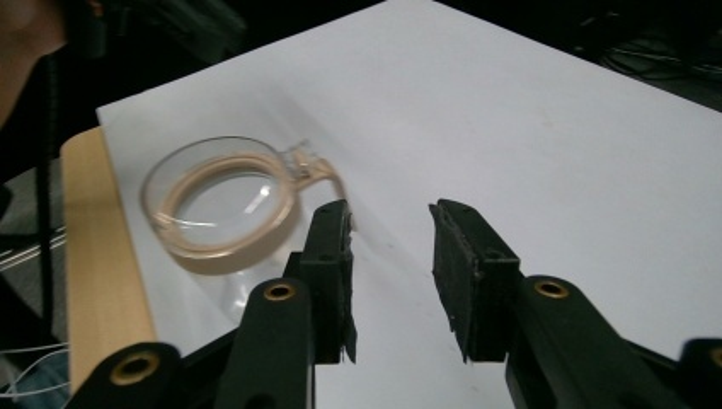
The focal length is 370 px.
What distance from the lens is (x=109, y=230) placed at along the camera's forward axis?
1.067 ft

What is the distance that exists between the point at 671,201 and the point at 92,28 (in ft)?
1.47

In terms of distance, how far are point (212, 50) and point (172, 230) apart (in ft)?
0.50

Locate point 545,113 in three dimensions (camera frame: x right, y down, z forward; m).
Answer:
(0.185, -0.090, 0.367)

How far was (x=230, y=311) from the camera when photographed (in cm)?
26.2

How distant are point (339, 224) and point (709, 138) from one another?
396 mm

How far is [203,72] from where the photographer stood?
0.49 metres

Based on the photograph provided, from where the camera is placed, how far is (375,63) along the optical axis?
0.46m

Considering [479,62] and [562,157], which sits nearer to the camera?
[562,157]

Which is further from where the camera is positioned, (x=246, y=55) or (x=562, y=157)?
(x=246, y=55)

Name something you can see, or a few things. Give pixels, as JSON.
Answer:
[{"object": "jar", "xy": [223, 205]}]

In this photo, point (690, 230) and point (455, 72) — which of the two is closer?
point (690, 230)

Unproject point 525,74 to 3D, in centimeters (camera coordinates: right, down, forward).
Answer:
(18.6, -14.6, 41.5)

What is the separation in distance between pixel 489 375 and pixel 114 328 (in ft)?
0.84

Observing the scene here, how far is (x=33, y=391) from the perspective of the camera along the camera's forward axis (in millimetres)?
300

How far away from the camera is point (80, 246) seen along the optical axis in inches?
12.53

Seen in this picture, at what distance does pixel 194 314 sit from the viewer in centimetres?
26.3

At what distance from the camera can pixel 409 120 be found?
380 mm
